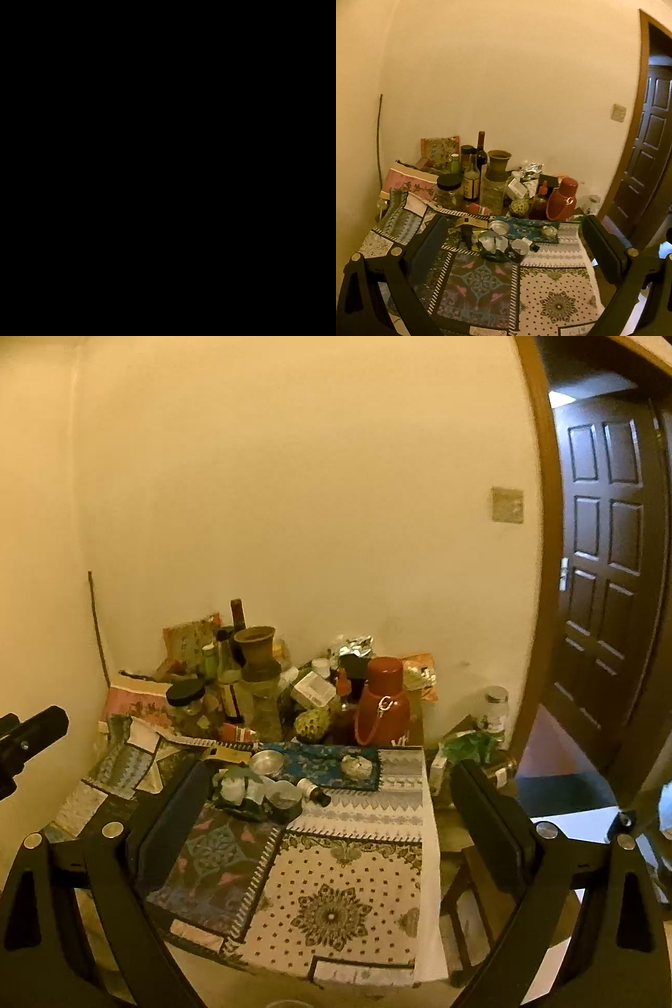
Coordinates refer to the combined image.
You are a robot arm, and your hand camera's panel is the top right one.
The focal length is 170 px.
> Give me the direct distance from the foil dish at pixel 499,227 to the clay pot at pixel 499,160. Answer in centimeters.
roughly 22.9 cm
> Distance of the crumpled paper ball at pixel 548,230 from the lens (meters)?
0.526 m.
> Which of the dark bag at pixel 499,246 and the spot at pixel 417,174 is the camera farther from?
The spot at pixel 417,174, it's more distant.
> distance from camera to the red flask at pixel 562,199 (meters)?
Estimated at 0.539 m.
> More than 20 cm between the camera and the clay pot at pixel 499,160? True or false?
True.
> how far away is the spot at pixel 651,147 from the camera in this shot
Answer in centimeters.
113.6 cm or so.
